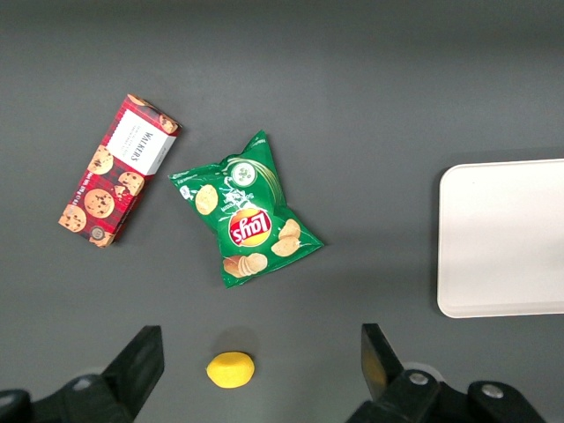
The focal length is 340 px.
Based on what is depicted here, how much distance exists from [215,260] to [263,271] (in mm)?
87

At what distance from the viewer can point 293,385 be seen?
1.983 feet

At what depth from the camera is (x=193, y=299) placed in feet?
1.894

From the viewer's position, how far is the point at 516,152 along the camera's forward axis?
1.745 ft

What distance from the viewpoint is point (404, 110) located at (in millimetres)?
519

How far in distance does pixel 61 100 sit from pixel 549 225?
2.588 ft

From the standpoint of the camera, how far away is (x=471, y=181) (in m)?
0.533

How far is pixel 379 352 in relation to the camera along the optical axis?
11.5 centimetres

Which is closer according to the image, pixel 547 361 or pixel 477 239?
pixel 477 239

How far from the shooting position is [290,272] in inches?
22.35

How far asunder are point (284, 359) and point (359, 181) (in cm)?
33.4

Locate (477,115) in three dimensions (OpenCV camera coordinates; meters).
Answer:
(0.295, -0.155, 0.521)

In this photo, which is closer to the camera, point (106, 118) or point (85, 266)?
point (106, 118)

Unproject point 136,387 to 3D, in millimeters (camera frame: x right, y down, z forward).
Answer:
(-51, 59, 117)

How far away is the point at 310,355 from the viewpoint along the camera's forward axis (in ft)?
1.951

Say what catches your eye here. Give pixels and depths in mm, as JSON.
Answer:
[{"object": "tray", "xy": [502, 239], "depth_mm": 554}, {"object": "chip bag", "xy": [245, 216], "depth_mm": 503}]

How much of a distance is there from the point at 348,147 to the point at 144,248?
36.7 centimetres

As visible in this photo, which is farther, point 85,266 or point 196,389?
point 196,389
